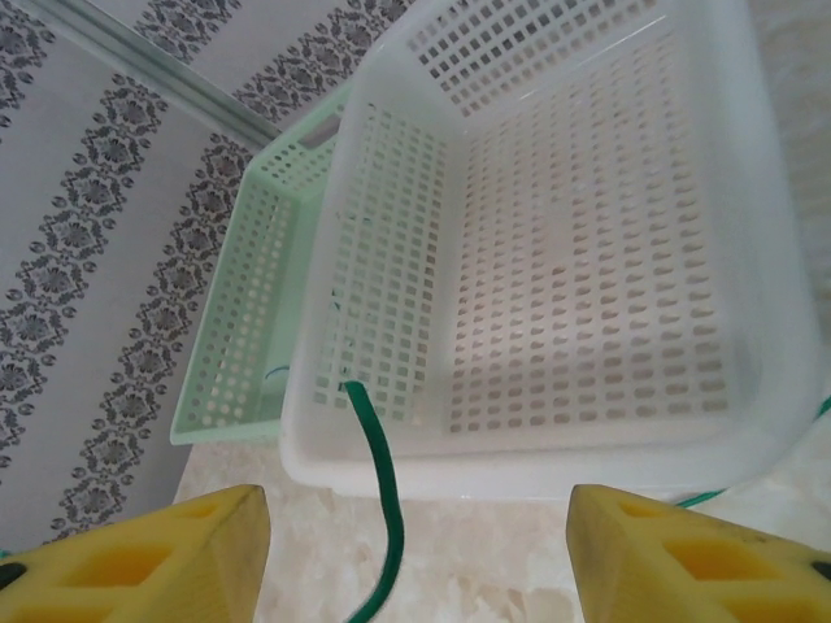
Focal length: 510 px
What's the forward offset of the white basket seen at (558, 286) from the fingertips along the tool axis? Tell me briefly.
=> Approximately 233 mm.
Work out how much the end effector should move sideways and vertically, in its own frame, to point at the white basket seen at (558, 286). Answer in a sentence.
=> Move the gripper 92 mm right and 52 mm down.
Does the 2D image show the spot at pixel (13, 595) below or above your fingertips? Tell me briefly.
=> In the 2D image, the spot at pixel (13, 595) is below the fingertips.
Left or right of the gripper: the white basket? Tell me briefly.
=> Going by the photo, right.
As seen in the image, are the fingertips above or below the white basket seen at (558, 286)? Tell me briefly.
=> The fingertips appear below the white basket seen at (558, 286) in the image.
